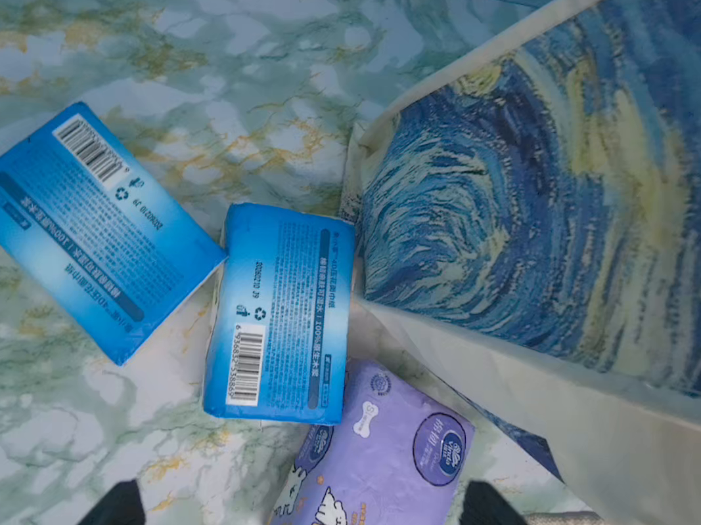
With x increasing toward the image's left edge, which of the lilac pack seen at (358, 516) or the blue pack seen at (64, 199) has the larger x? The blue pack.
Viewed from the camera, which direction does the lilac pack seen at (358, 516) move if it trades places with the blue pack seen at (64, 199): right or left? Left.
